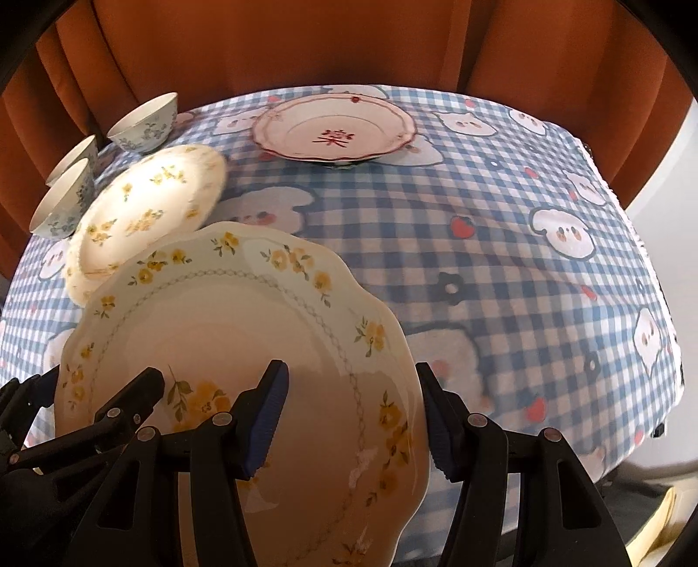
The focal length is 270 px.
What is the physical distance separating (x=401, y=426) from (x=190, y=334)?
128 millimetres

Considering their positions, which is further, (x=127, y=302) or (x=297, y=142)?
(x=297, y=142)

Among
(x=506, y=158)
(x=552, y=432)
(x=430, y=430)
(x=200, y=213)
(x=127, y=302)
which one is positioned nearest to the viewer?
(x=552, y=432)

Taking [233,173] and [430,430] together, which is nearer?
[430,430]

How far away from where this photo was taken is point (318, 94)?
0.929ft

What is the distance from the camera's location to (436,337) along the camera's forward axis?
0.578 ft

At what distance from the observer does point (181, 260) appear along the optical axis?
5.71 inches

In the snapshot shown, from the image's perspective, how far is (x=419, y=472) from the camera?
0.079 m

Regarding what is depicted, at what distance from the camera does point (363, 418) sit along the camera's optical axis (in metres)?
0.110

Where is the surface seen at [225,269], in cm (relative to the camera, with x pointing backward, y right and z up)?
(-14.9, -7.3, 1.8)

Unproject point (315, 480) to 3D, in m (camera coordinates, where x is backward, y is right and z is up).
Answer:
(-0.107, -0.015, -0.087)

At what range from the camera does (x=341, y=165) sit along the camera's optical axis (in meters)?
0.247

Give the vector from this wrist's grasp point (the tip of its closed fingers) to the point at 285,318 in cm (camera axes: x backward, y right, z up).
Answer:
(-1.2, -3.4, 2.6)

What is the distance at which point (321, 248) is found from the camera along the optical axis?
132mm

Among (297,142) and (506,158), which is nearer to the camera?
(297,142)

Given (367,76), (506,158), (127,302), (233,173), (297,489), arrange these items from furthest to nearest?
(367,76), (506,158), (233,173), (127,302), (297,489)

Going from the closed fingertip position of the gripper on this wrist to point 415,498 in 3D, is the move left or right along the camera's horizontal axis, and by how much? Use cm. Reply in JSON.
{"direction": "right", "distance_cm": 2.3}

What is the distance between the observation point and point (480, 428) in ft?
0.226

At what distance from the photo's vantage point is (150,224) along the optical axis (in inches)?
8.31

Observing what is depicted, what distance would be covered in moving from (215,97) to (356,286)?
0.503m

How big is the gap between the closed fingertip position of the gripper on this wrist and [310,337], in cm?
2.7

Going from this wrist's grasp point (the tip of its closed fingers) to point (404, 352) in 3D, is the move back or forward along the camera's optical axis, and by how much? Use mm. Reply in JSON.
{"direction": "back", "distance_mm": 25}

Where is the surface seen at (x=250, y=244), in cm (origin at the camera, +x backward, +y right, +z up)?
(-14.2, -5.4, 3.1)

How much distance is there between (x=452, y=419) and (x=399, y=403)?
0.026 metres

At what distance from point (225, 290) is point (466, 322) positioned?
163 mm

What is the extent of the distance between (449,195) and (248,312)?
216 mm
